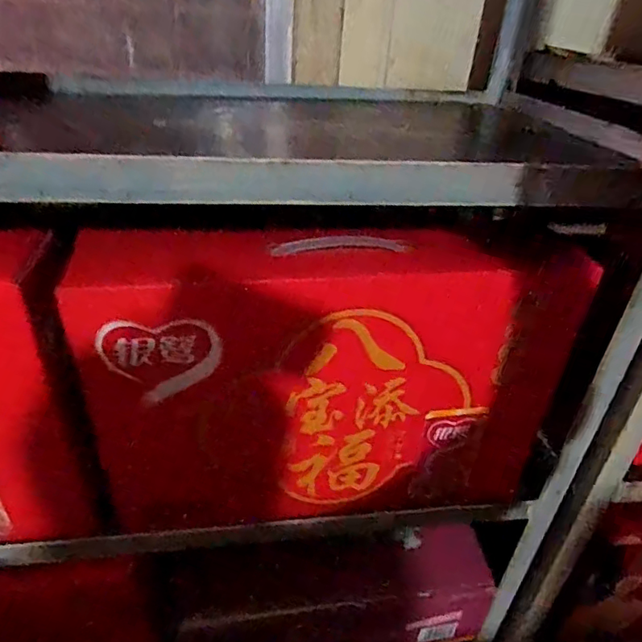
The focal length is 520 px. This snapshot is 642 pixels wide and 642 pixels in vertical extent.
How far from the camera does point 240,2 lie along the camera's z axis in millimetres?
642

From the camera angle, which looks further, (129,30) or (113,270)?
(129,30)

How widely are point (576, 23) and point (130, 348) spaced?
26.85 inches

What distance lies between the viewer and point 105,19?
61.0 centimetres

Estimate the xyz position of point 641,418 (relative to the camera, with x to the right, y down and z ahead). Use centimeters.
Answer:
(29.2, 9.1, 46.8)

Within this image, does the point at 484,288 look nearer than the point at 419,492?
Yes

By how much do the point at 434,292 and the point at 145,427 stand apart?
0.254 metres

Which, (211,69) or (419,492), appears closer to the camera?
(419,492)

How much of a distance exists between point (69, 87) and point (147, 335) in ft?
1.331

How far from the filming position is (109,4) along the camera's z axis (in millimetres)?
606

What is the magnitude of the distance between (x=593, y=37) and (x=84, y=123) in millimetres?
646

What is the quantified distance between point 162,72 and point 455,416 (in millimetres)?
525

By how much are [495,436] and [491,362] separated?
98 mm

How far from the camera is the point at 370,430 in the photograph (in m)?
0.450

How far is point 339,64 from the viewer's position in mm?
671

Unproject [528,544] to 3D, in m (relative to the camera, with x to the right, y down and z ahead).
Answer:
(0.235, 0.254, 0.563)

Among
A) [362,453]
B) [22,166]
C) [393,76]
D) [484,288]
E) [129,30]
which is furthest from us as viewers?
[393,76]

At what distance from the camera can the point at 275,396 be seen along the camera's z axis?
41.4cm

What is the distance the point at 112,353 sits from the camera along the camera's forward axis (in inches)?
14.35

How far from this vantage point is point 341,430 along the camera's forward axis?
17.35 inches

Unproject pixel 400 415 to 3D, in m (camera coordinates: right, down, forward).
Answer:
(0.070, 0.085, 0.448)

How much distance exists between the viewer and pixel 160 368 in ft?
1.231

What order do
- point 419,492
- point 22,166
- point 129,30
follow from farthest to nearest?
point 129,30 > point 419,492 > point 22,166
